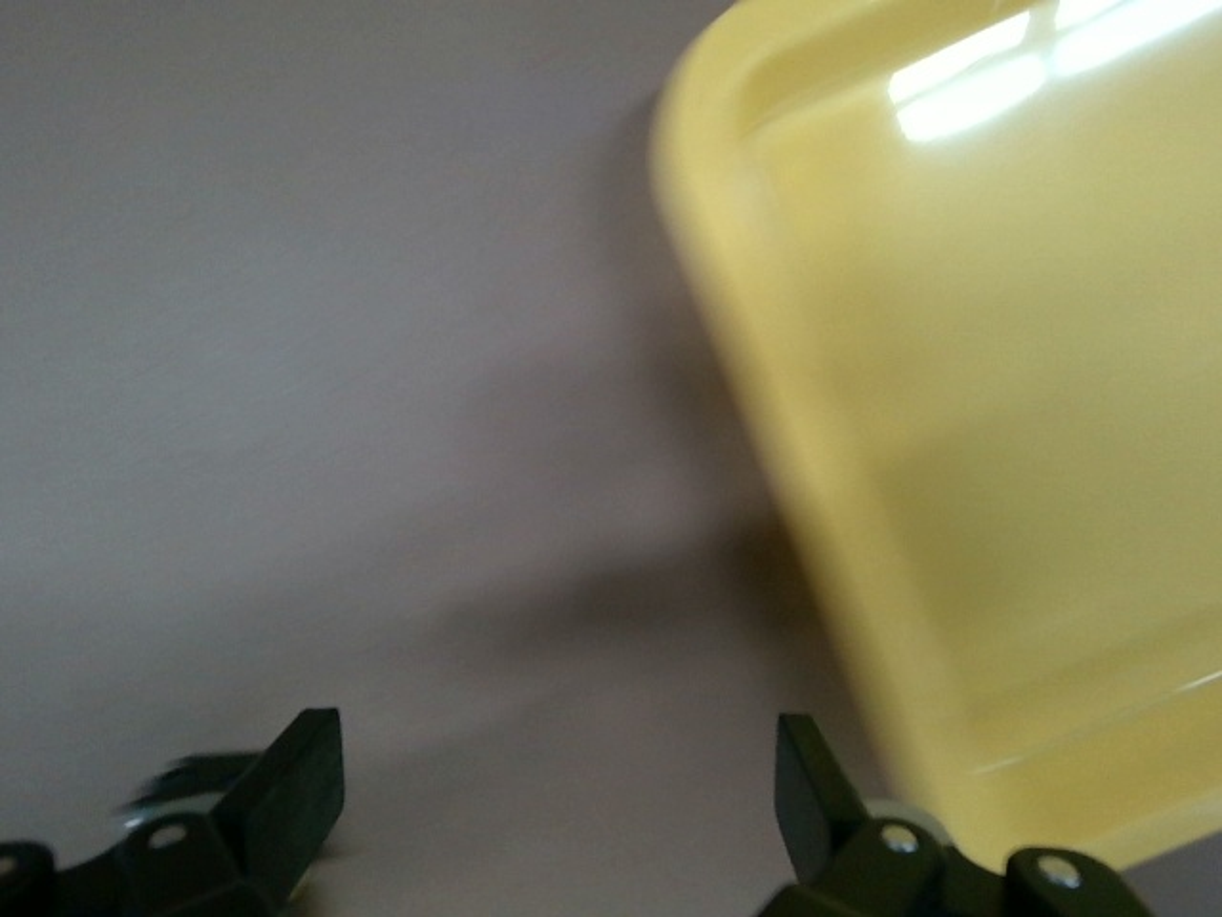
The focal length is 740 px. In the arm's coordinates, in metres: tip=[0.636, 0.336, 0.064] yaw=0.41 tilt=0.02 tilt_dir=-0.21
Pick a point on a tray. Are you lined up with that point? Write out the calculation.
Tray: pixel (993, 383)
Where the gripper would land: (575, 629)
Error right in the image ≈ 0.127 m
Error up in the image ≈ 0.074 m
Image right, in the arm's axes = (cos(yaw), sin(yaw)) = (cos(0.41), sin(0.41)) = (0.917, 0.399)
Image up, in the arm's axes = (-sin(yaw), cos(yaw)) = (-0.399, 0.917)
Move = error right × image right + error up × image up = 0.127 × (0.917, 0.399) + 0.074 × (-0.399, 0.917) = (0.087, 0.119) m
New position = tip + move = (0.636, 0.336) + (0.087, 0.119) = (0.723, 0.455) m
Distance to move = √(0.087² + 0.119²) = 0.147 m
Lined up (within 0.02 m)? 0.147 ≥ 0.02, so no
